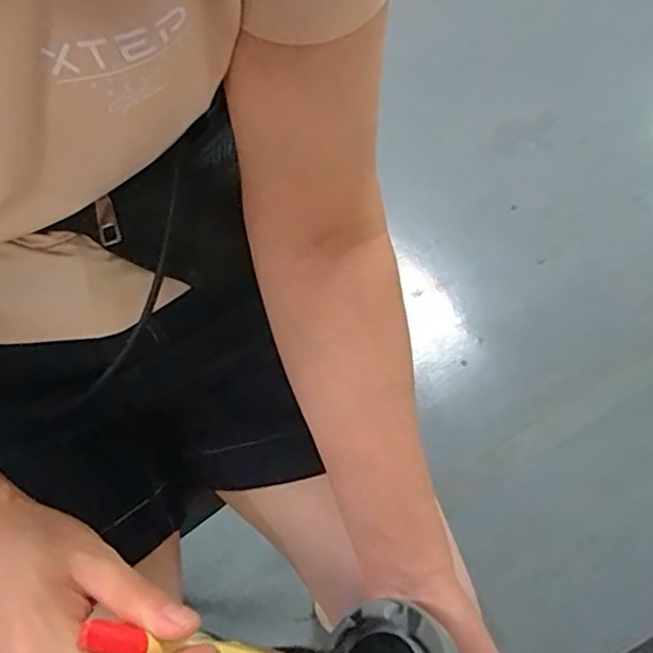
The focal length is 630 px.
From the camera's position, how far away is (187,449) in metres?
0.463

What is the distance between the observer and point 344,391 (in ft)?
1.248

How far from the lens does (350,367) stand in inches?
14.83

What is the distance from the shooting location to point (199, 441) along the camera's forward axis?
0.464 metres

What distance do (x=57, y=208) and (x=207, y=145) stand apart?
0.373 feet

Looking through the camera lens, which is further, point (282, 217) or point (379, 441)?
point (379, 441)

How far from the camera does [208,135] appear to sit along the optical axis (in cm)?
37.0

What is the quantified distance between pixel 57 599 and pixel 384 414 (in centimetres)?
20.5

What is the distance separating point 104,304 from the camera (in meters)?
0.375

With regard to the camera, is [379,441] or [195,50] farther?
[379,441]

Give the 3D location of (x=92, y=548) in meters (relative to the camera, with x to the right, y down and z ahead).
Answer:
(-0.110, 0.103, 0.284)

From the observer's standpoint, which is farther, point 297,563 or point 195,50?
point 297,563

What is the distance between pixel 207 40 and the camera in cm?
24.2

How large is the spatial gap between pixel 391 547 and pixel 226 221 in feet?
0.742

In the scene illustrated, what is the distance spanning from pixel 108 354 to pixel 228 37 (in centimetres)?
24.2

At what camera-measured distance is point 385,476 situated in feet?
1.278

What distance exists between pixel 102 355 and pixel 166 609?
0.200 m

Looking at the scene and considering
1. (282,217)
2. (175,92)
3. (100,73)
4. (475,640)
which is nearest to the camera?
(100,73)

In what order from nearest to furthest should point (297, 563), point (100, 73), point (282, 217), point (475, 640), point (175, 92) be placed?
point (100, 73) < point (175, 92) < point (282, 217) < point (475, 640) < point (297, 563)

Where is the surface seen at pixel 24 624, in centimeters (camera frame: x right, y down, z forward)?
(-12.7, 12.5, 25.3)

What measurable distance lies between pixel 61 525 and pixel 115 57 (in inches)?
8.36

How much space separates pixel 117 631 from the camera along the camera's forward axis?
0.253 metres

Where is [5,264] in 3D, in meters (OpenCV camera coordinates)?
(-0.188, -0.036, 0.348)
